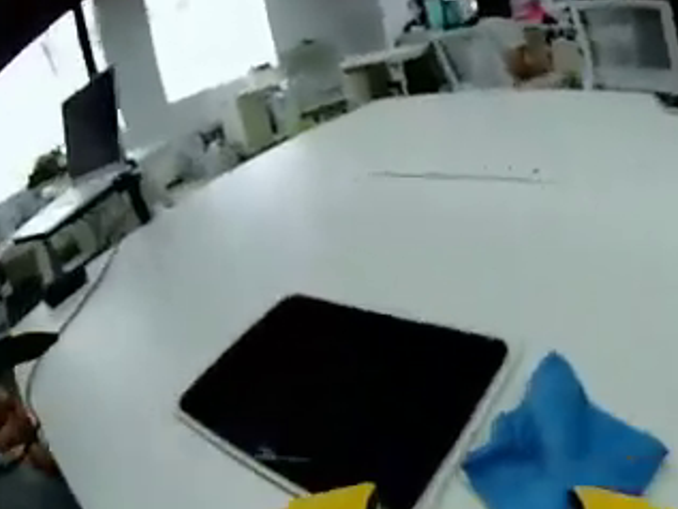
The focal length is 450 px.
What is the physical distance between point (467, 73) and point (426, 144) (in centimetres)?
164.9

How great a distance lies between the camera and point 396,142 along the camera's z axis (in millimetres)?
855

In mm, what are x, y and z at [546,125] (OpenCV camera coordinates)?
(365, -244, 737)

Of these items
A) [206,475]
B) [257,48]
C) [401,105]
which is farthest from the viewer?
[257,48]

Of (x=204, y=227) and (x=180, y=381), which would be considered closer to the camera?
(x=180, y=381)

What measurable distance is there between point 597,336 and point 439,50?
2233mm

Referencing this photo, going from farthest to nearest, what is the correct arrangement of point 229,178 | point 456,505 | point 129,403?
point 229,178, point 129,403, point 456,505

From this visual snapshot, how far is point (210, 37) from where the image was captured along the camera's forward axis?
503.9cm

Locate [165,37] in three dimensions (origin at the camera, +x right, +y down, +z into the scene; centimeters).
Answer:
(-221.3, -256.6, 472.8)

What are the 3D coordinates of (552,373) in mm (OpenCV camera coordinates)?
(120, 68, 231)

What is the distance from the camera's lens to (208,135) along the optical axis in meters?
5.203

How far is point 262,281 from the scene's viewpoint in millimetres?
494

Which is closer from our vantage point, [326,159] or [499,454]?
[499,454]

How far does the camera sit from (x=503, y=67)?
6.318ft

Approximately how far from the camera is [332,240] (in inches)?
20.95

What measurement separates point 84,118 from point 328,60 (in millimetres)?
3128

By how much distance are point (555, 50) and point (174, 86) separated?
4197 millimetres

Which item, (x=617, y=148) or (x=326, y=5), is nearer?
(x=617, y=148)

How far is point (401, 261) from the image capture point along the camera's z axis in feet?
1.444

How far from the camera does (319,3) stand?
575.8 cm

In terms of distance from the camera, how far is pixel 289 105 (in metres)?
3.647

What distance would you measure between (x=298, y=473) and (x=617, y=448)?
0.597 ft

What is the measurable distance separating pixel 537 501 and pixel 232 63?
586.2 cm
